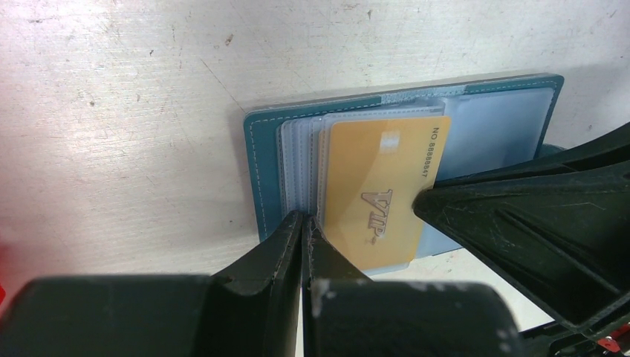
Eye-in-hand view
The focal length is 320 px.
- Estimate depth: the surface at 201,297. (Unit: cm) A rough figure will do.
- Roughly 3 centimetres from the viewpoint.
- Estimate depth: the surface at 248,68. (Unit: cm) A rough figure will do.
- Roughly 12 centimetres from the viewpoint.
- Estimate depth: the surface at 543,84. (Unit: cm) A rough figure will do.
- Roughly 15 centimetres from the viewpoint.
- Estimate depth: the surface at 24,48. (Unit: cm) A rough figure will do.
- Roughly 10 centimetres from the viewpoint.
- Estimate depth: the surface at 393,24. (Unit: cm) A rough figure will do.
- Roughly 13 centimetres from the viewpoint.
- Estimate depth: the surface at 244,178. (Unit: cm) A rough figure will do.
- Roughly 14 centimetres from the viewpoint.
